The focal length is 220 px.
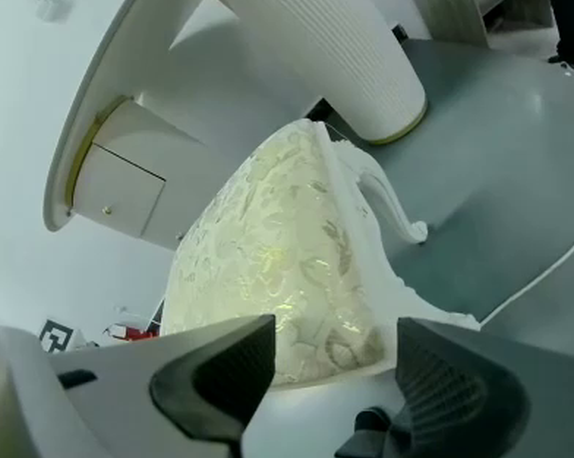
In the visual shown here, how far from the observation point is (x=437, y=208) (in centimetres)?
42.4

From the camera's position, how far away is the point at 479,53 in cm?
42.7

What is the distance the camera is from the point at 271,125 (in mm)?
917

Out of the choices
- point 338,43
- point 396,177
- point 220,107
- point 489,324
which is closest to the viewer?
point 489,324

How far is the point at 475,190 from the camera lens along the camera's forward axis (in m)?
0.366

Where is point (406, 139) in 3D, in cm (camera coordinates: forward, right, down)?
(55.1, 34.2, -26.2)

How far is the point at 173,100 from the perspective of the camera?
75.5cm

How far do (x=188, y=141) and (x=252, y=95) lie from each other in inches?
14.45

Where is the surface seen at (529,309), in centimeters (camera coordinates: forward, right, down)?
(22.9, 39.7, 15.1)

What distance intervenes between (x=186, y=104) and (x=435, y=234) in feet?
3.124

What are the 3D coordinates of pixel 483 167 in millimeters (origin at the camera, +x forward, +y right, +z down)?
(361, 434, -134)

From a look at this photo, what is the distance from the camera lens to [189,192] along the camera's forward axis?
0.629 meters

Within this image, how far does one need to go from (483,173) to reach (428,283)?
0.279 meters

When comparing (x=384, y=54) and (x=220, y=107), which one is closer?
(x=384, y=54)

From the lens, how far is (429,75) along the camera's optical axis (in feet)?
1.838

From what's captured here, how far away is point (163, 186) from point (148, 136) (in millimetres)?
142

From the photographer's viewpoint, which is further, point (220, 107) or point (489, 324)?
point (220, 107)

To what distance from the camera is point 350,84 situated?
470 millimetres

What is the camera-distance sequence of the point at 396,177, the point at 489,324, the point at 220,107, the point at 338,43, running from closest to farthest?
the point at 489,324 → the point at 338,43 → the point at 396,177 → the point at 220,107

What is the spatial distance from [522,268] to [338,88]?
58.3cm

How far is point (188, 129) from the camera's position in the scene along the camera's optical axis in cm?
84.0

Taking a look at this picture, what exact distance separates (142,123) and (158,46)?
0.371 m

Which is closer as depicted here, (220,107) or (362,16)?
(362,16)
